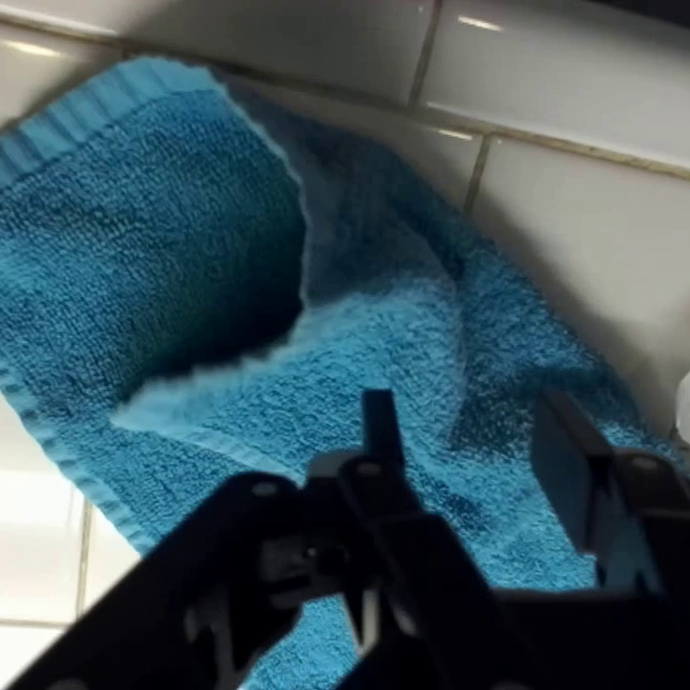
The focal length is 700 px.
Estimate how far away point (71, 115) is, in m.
0.201
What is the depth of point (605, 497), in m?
0.131
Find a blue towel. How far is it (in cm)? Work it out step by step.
Pixel: (185, 260)
Edges: (111, 519), (442, 199)
Span in pixels = sqrt((442 - 111)**2 + (519 - 199)**2) = 460 px
Actual span ~ 15.8 cm
Distance from the camera = focal length * actual span / span in pixels = 700 * 15.8 / 460 = 24.0 cm
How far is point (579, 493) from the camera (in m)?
0.141
